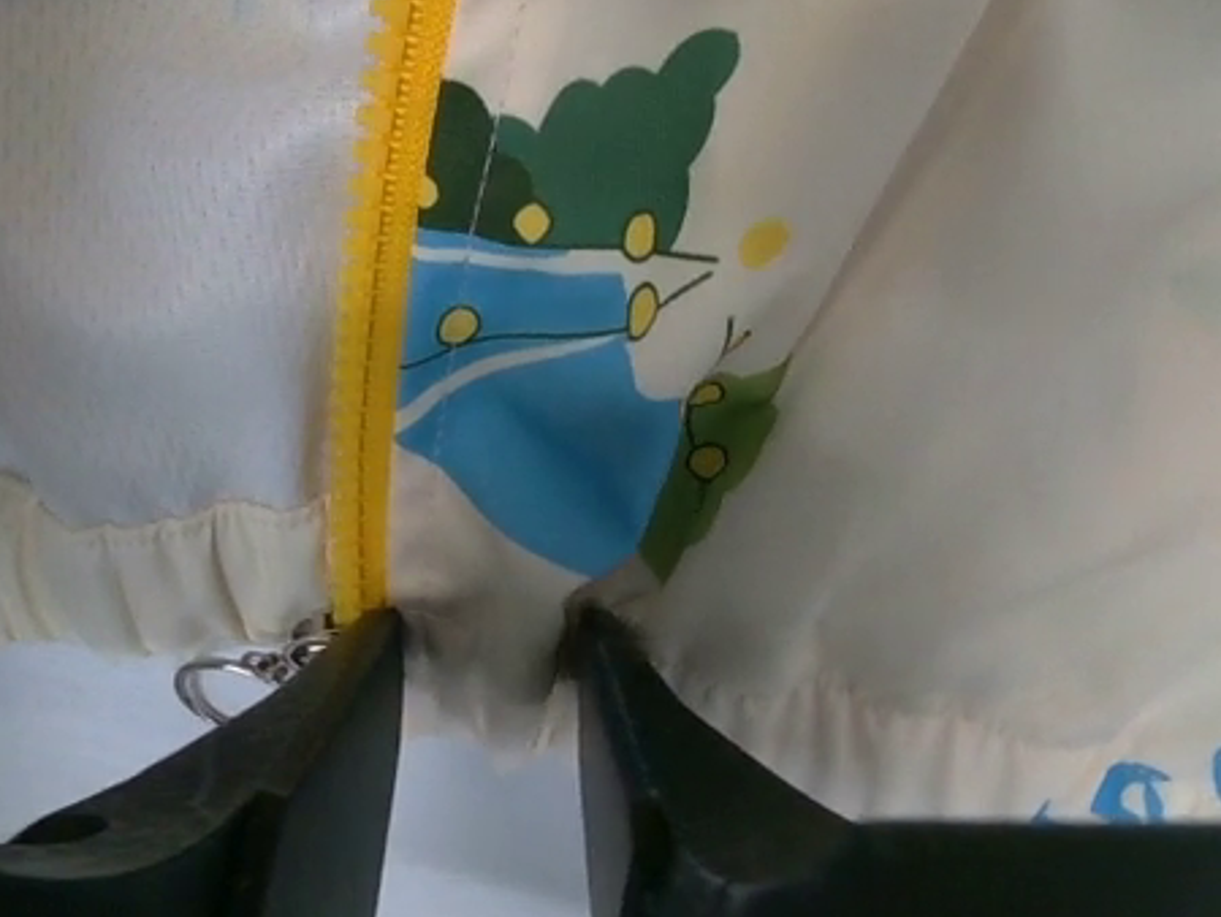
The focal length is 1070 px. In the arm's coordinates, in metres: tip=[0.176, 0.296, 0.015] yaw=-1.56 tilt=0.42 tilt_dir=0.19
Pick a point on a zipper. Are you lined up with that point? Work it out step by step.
Zipper: at (370, 430)
Going straight down, the gripper lands at: (487, 638)
Gap right in the image ≈ -0.012 m
Gap up in the image ≈ 0.035 m
Image right, in the arm's axes = (cos(yaw), sin(yaw)) = (cos(-1.56), sin(-1.56)) = (0.011, -1.000)
Image up, in the arm's axes = (-sin(yaw), cos(yaw)) = (1.000, 0.011)
Move = gap right · image right + gap up · image up = -0.012 · (0.011, -1.000) + 0.035 · (1.000, 0.011) = (0.035, 0.012) m
Goal = tip + move = (0.176, 0.296) + (0.035, 0.012) = (0.211, 0.308) m
Distance to move = √(0.035² + 0.012²) = 0.037 m
Lined up (within 0.02 m)? 0.037 ≥ 0.02, so no
